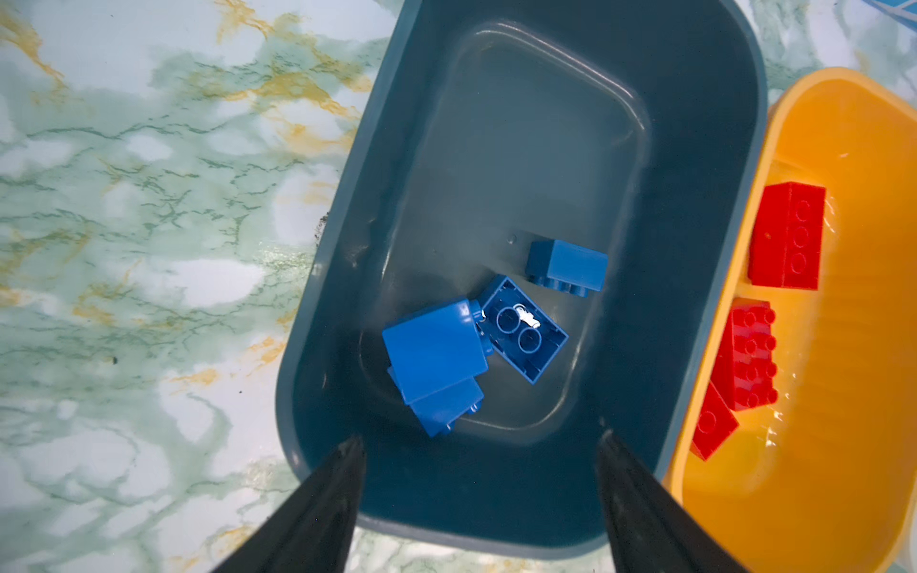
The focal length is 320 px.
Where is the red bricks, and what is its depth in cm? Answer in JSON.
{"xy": [786, 235], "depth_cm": 20.7}
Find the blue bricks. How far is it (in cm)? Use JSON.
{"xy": [436, 356], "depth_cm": 13.8}
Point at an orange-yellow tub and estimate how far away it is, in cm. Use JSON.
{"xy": [818, 446], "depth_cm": 21.6}
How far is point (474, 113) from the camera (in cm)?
18.2
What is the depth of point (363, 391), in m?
0.17
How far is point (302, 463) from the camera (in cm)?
11.1
